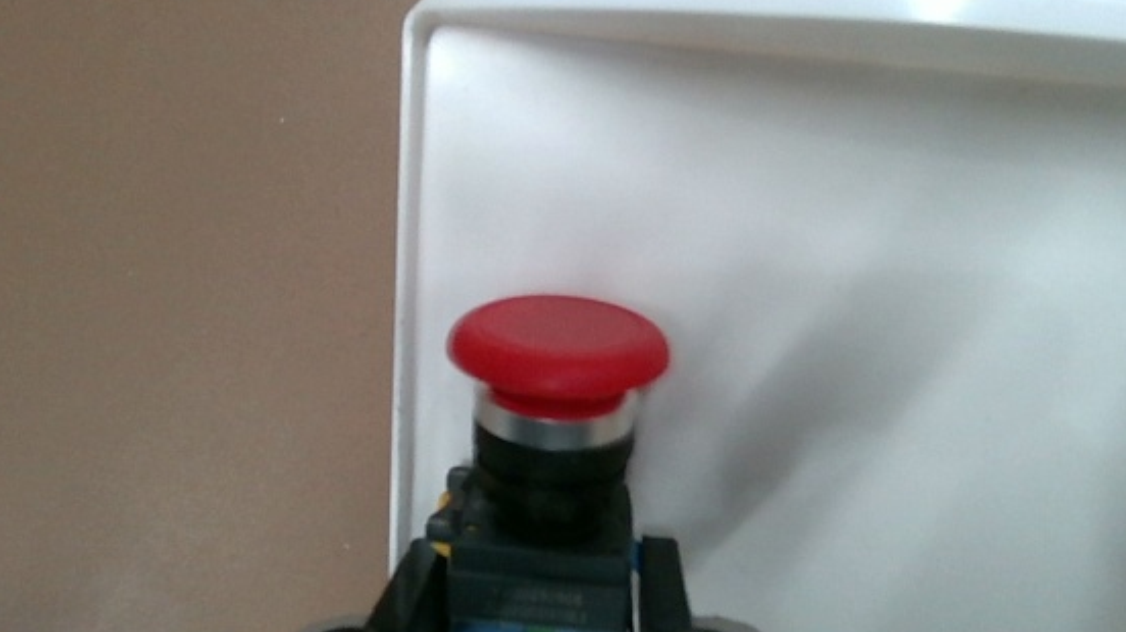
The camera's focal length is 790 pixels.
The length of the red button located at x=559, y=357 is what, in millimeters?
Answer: 38 mm
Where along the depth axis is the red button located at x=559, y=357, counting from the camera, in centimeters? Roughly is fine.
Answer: 13 cm
